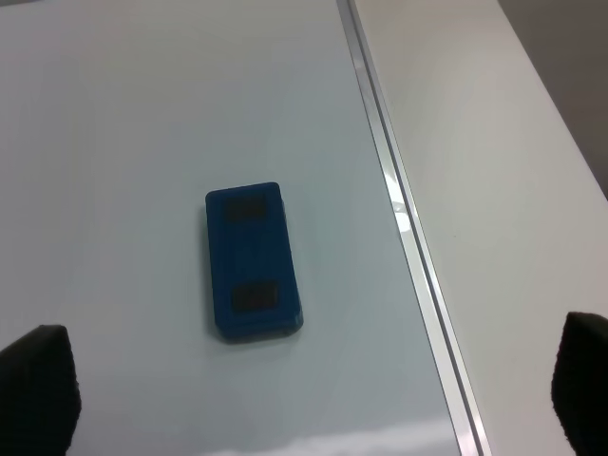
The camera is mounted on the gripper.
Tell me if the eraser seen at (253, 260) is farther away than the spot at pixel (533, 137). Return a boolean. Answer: False
